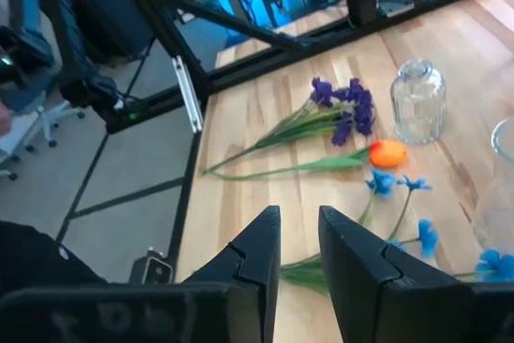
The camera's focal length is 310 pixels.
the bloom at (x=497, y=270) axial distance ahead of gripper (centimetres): 13
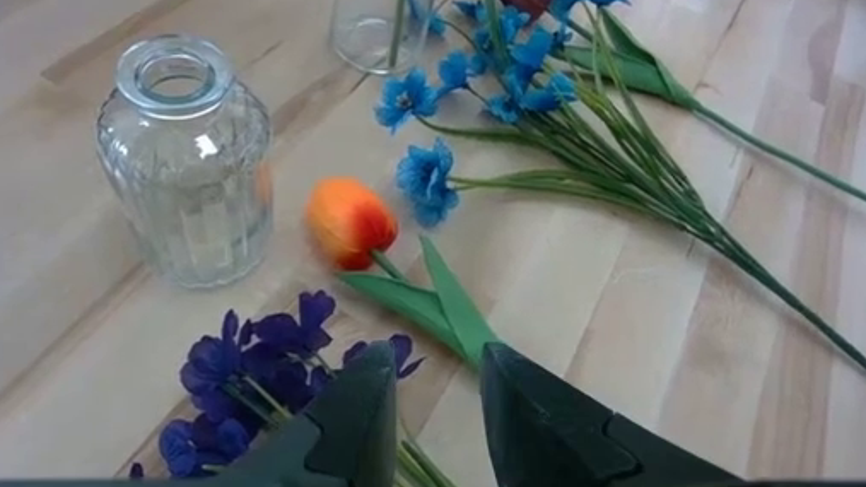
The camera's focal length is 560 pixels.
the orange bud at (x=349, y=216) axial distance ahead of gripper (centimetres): 14
